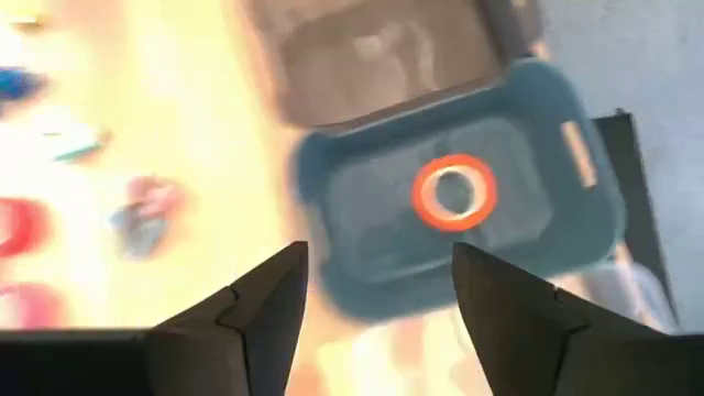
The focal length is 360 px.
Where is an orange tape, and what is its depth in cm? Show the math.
Location: (451, 221)
Edges: (411, 193), (496, 193)
Apparent span = 496 - 411 = 85 px
True span ~ 7.1 cm
Distance = focal length * true span / apparent span = 360 * 7.1 / 85 = 30.1 cm
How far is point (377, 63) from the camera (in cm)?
34.0
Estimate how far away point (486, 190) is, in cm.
30.0
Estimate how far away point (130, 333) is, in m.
0.036
